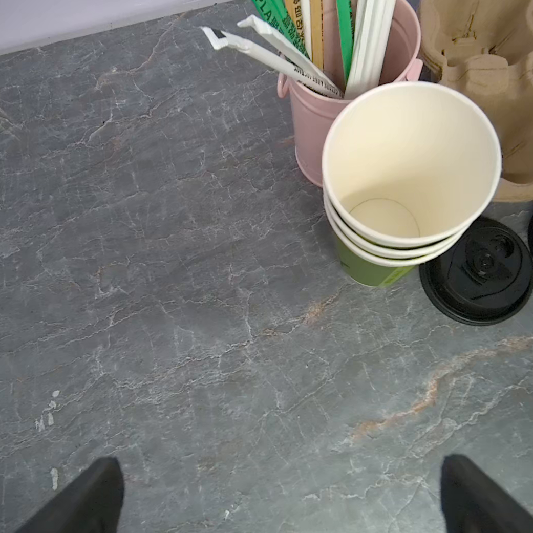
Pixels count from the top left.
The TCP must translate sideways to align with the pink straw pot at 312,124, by 3.3 cm to the right.
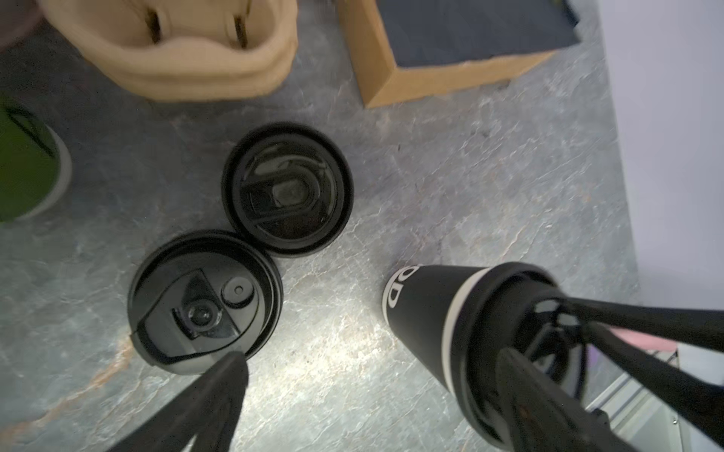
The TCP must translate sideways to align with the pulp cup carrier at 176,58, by 8.5 cm to the left.
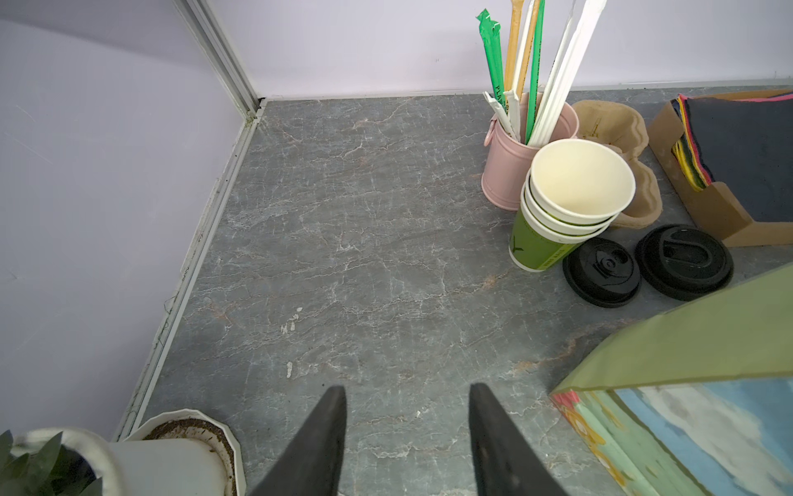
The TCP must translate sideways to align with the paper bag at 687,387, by 15.1 cm to the right.
